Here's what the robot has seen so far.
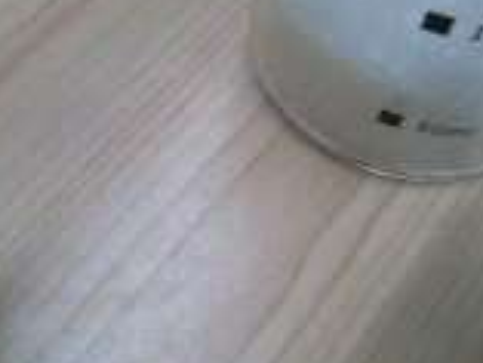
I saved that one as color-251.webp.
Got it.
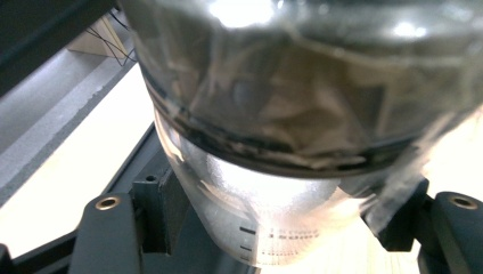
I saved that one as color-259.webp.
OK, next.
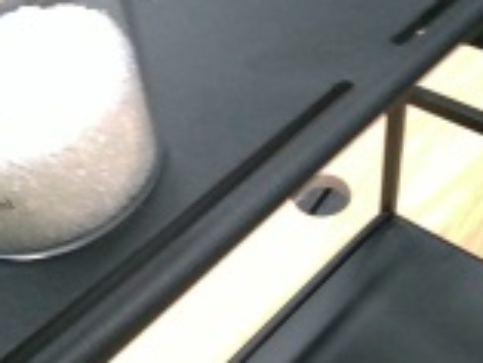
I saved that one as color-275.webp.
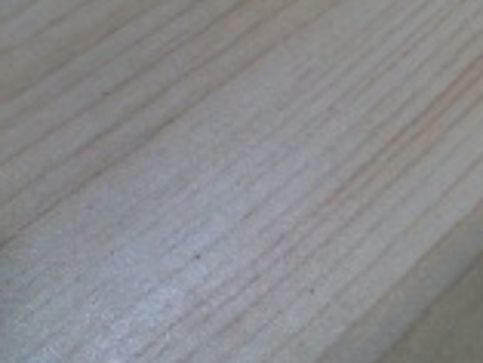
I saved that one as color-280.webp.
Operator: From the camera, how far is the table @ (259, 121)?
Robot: 118mm
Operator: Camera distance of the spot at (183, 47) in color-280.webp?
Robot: 124mm
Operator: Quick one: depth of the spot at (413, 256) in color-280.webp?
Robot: 108mm
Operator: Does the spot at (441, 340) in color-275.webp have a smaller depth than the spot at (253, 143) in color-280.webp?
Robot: no
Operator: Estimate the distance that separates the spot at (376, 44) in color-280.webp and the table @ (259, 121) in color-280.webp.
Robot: 28mm
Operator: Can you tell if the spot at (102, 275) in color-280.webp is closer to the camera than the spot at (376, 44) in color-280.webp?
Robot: yes
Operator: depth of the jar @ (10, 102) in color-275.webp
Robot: 149mm
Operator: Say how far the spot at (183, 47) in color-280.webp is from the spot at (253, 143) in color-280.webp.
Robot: 24mm
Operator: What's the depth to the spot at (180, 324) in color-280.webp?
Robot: 101mm
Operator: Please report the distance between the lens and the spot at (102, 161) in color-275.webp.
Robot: 166mm
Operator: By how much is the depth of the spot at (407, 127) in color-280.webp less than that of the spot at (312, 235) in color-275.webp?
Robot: 370mm
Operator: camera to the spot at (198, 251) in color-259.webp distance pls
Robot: 231mm
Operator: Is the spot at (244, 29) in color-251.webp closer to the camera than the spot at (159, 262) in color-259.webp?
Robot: yes
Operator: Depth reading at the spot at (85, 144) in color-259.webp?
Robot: 331mm
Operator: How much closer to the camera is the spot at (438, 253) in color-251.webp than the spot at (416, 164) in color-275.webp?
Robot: 434mm
